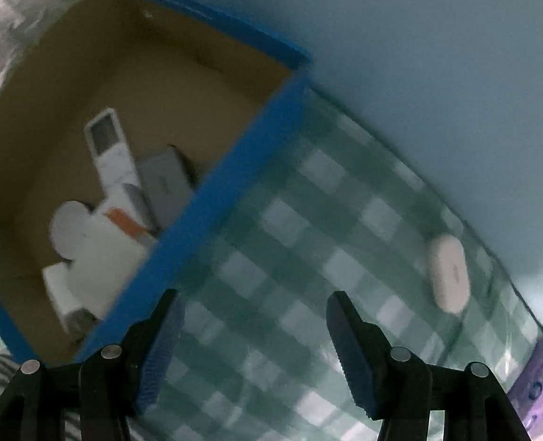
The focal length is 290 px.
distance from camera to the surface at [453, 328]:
25 centimeters
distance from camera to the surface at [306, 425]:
24 centimeters
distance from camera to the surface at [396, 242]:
26 centimeters
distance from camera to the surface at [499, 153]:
16 centimeters
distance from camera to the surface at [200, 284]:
25 centimeters
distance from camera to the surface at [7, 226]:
24 centimeters
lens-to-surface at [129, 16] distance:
24 centimeters
